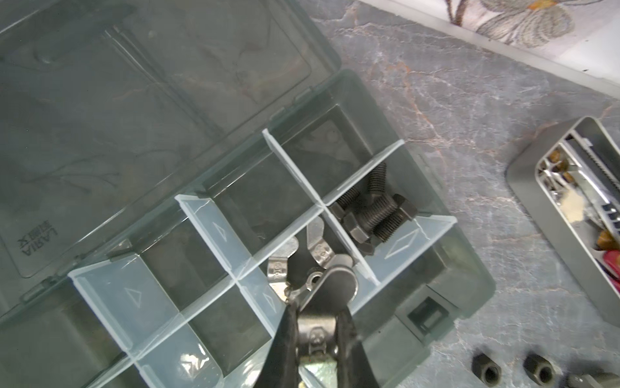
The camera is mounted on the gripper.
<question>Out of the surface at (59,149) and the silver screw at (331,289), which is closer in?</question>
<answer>The silver screw at (331,289)</answer>
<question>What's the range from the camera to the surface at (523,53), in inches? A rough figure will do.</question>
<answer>9in</answer>
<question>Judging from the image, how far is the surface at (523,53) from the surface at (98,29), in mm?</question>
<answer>430mm</answer>
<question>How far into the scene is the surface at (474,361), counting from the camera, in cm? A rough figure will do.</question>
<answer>21cm</answer>
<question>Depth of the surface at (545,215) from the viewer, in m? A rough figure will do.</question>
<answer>0.20m</answer>
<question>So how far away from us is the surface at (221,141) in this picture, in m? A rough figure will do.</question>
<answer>0.20m</answer>
